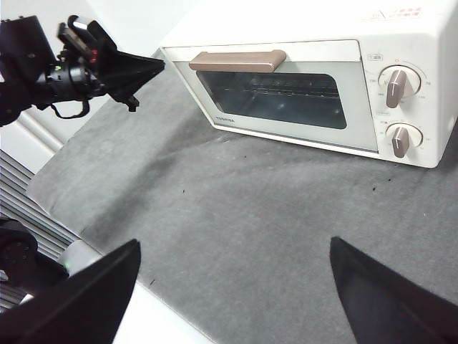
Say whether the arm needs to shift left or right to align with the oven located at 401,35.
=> right
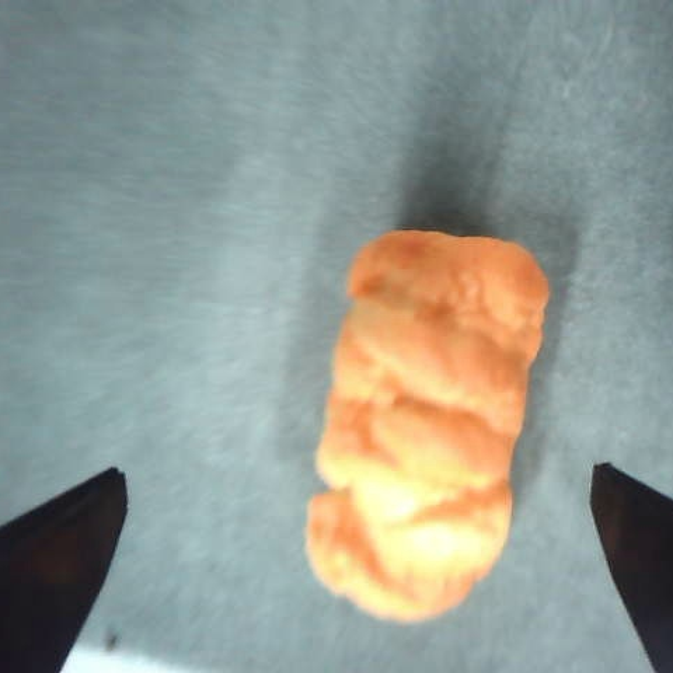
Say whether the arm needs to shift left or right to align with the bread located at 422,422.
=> right
